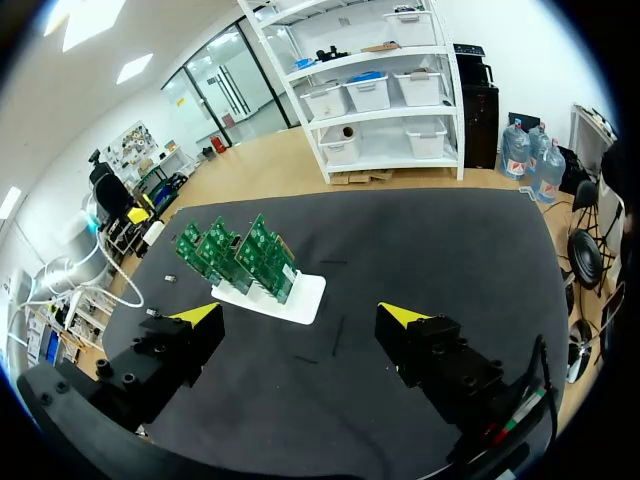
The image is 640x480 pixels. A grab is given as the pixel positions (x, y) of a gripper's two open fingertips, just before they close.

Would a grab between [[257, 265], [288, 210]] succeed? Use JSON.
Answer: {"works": false, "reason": "finger_hits_object"}

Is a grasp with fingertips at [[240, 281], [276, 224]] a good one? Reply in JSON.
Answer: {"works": true}

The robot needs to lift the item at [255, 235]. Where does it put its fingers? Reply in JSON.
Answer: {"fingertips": [[249, 282], [269, 226]]}

